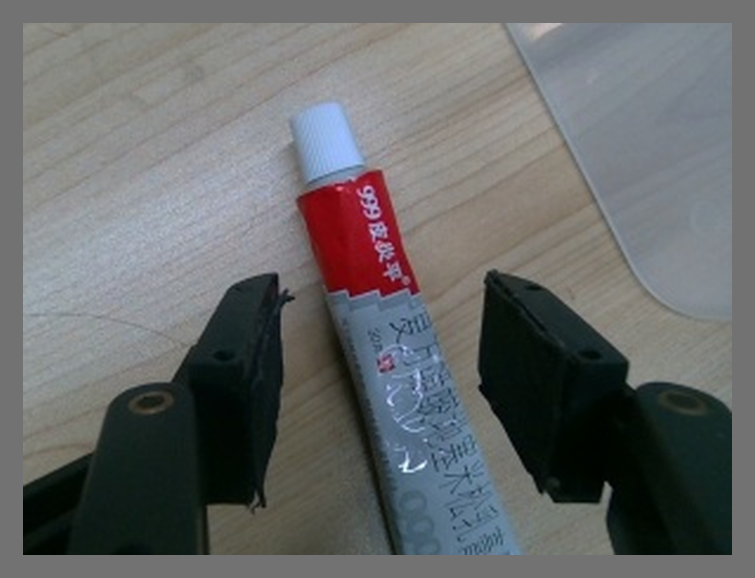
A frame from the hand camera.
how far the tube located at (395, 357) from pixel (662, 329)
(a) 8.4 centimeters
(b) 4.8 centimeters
a
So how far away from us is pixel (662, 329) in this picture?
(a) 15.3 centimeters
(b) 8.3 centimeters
a
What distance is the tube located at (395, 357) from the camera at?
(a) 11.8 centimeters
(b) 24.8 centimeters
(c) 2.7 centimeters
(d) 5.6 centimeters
a
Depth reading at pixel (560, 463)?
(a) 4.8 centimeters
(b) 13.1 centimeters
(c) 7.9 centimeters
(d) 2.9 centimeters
c
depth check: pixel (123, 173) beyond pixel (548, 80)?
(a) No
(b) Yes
a
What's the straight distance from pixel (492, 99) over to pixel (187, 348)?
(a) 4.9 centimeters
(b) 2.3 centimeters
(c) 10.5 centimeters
c
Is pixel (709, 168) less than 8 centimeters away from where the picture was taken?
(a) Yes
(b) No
b
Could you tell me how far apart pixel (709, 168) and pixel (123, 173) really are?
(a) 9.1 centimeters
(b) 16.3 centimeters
b
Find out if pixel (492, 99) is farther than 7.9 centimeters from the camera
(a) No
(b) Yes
b
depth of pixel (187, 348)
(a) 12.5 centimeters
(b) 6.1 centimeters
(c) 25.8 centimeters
a
